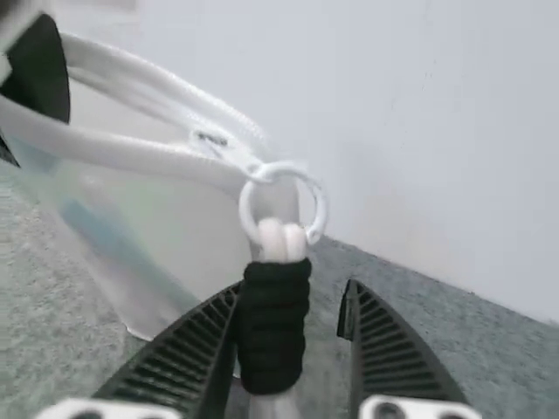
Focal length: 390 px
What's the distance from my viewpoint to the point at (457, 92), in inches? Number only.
12.0
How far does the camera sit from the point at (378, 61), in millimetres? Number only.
328
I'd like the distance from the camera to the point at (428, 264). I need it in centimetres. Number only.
36.8
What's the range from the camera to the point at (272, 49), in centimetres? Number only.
37.5
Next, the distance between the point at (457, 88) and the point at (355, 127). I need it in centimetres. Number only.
9.0
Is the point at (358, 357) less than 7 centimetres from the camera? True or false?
False.
